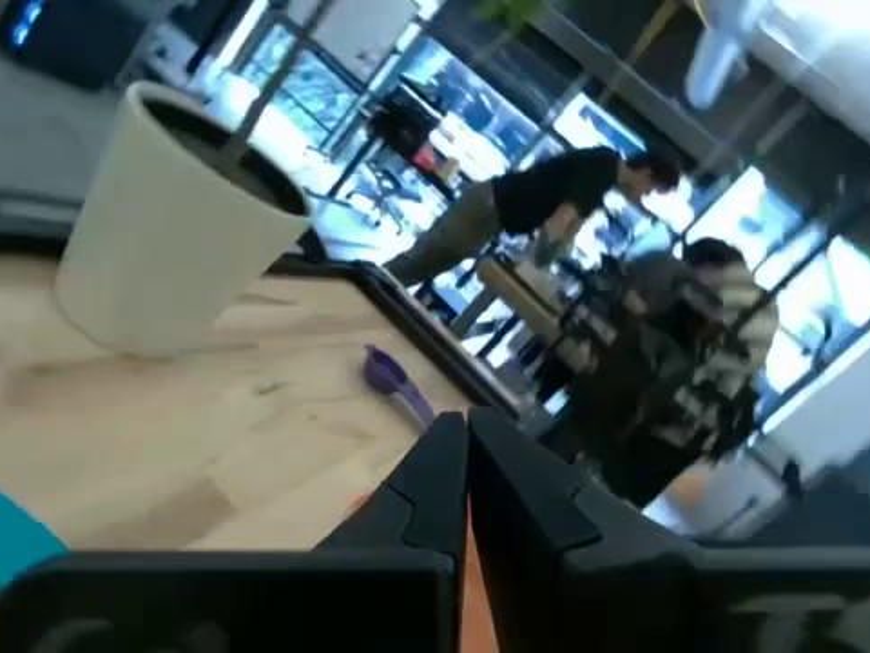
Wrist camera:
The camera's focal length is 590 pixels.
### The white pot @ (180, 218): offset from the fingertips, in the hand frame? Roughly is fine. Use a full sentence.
Head 142 mm to the left, 3 mm up and 240 mm forward.

